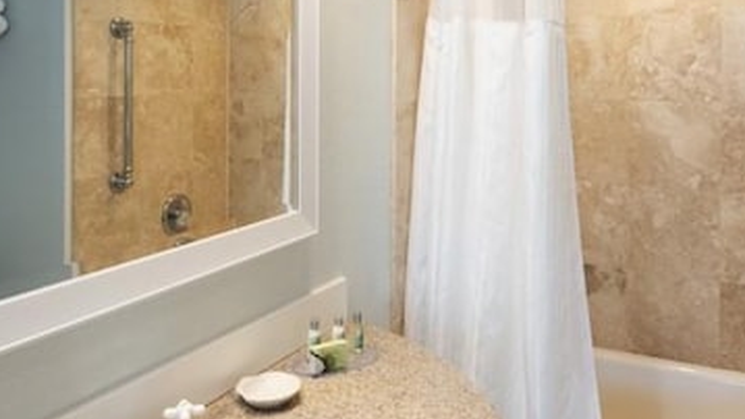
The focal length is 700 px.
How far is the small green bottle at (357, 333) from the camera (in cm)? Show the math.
Edge pixels: (357, 312), (359, 351)
Real size: about 9.1 cm
Size in the image = sqrt((359 - 357)^2 + (351 - 312)^2) = 39 px
Distance from the camera = focal length * real size / size in the image = 700 * 9.1 / 39 = 163.3 cm
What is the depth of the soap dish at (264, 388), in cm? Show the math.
Edge pixels: (235, 395), (302, 382)
Real size: about 13.1 cm
Size in the image = sqrt((302 - 235)^2 + (395 - 382)^2) = 68 px
Distance from the camera = focal length * real size / size in the image = 700 * 13.1 / 68 = 134.9 cm
